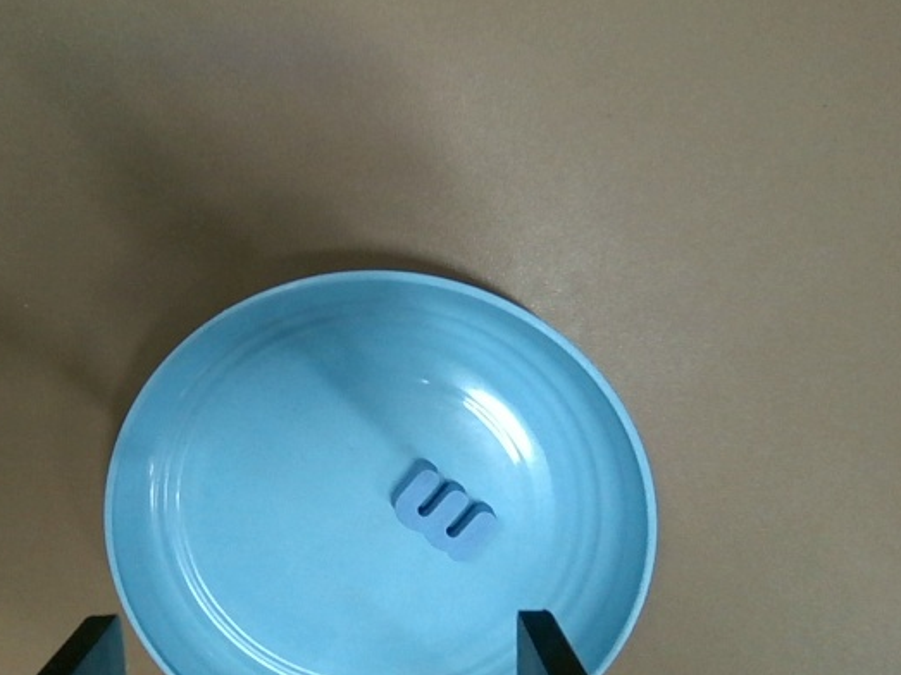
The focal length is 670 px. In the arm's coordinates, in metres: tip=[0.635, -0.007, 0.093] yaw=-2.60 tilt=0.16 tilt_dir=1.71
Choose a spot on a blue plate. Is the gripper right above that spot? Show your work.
Blue plate: pixel (374, 462)
Spot straight below the gripper: (348, 475)
Offset right in the image ≈ 0.010 m
Offset up in the image ≈ 0.005 m
Image right, in the arm's axes = (cos(yaw), sin(yaw)) = (cos(-2.60), sin(-2.60)) = (-0.857, -0.516)
Image up, in the arm's axes = (-sin(yaw), cos(yaw)) = (0.516, -0.857)
Move = offset right * image right + offset up * image up = 0.010 * (-0.857, -0.516) + 0.005 * (0.516, -0.857) = (-0.006, -0.009) m
Target = tip + move = (0.635, -0.007) + (-0.006, -0.009) = (0.629, -0.016) m
Length of the move = sqrt((-0.006)^2 + (-0.009)^2) = 0.011 m
Lined up (within 0.02 m)? 0.011 < 0.02, so yes
